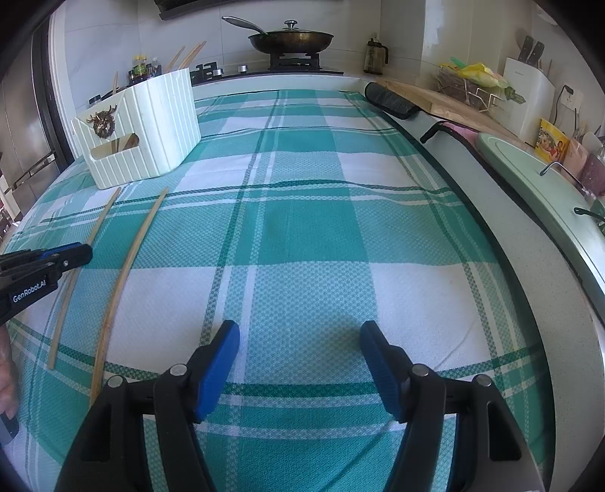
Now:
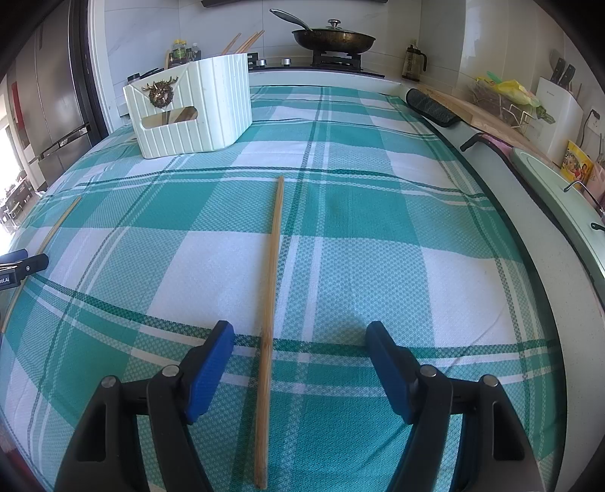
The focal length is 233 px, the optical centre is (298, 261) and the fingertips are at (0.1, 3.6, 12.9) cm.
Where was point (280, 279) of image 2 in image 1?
[212, 317]
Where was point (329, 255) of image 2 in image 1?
[263, 285]
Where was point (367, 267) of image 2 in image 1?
[304, 295]
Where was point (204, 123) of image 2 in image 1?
[147, 148]
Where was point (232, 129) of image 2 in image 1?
[177, 150]
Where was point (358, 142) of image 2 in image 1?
[307, 147]
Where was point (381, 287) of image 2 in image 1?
[320, 317]
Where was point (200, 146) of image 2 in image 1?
[146, 172]
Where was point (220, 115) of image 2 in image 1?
[161, 138]
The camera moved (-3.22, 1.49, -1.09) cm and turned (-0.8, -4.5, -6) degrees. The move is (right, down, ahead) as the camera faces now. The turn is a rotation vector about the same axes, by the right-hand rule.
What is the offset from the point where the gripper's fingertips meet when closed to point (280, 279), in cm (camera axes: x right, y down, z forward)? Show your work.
Same point in image 1: (212, 317)
Lens distortion: too large to triangulate
Depth ≈ 14.0 cm
Right of the camera = (x − centre x) × depth ÷ focal length = (280 − 298) × 14.0 ÷ 233 = -1.1 cm
Down from the camera = (y − centre y) × depth ÷ focal length = (279 − 261) × 14.0 ÷ 233 = 1.1 cm
Offset = (right, down, depth) − fingertips = (-1.1, 1.1, 14.0) − (0.1, 3.6, 12.9) = (-1.2, -2.5, 1.1) cm
Between the fingers? no
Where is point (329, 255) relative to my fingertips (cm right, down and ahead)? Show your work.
Same point in image 1: (263, 285)
Lens distortion: small
With the camera's turn undone = (263, 285) rotated by (0.8, 4.5, 6) degrees = (279, 279)
Parallax in x = 279 − 329 = -50 px
Pixels from centre = 279 − 298 = -19 px
Depth = (focal length × move right − pixels from centre × move ahead) ÷ parallax = (233 × (-3.22) − (-19) × (-1.09)) ÷ (-50) = (-750.26 − 20.71) ÷ (-50) = -770.97 ÷ (-50) = 15.4 cm
Right of the camera = (x − centre x) × depth ÷ focal length = (329 − 298) × 15.4 ÷ 233 = 2.0 cm
Down from the camera = (y − centre y) × depth ÷ focal length = (255 − 261) × 15.4 ÷ 233 = -0.4 cm
Offset = (right, down, depth) − fingertips = (2.0, -0.4, 15.4) − (0.1, 3.6, 12.9) = (1.9, -4.0, 2.5) cm
Between the fingers? no
